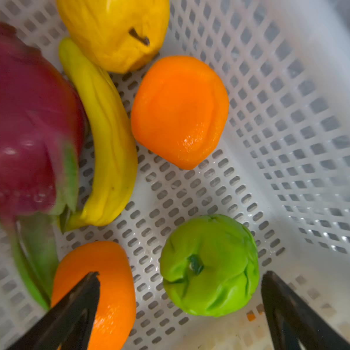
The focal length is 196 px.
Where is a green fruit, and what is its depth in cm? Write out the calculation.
Location: (209, 264)
Opposite edges: (159, 270), (257, 262)
Apparent size = √((257 − 159)² + (270 − 262)²) = 98 px
Real size ≈ 7.0 cm
Depth = focal length × real size / apparent size = 196 × 7.0 / 98 = 14.0 cm
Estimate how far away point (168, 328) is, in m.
0.19
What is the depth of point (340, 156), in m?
0.10
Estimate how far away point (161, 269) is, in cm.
14.6
